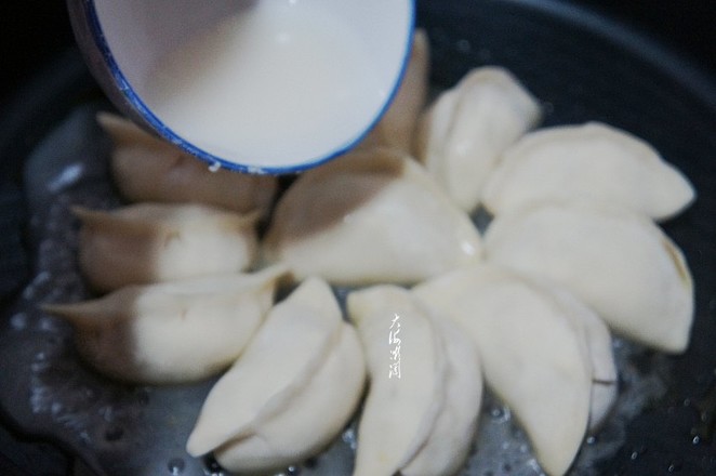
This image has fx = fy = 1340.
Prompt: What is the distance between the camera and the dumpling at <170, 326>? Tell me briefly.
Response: About 496 millimetres.

